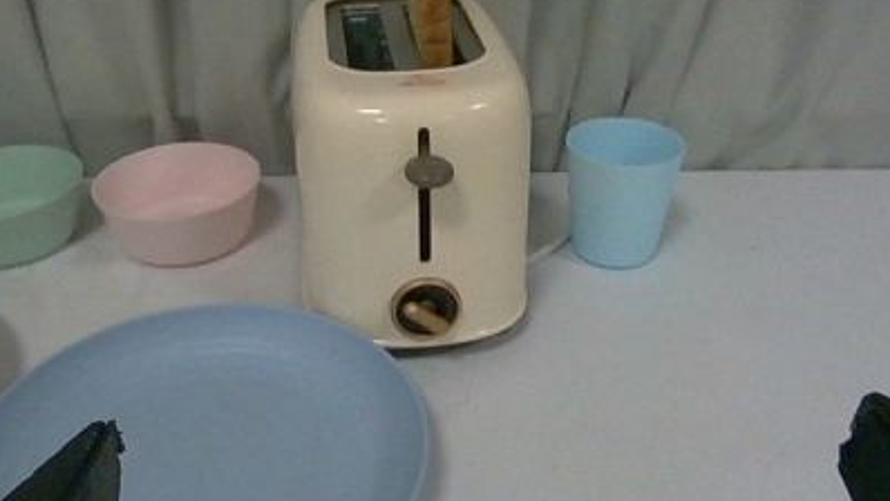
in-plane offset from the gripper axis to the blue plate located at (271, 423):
6.4 cm to the left, 25.9 cm down
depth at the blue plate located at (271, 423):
47.6 cm
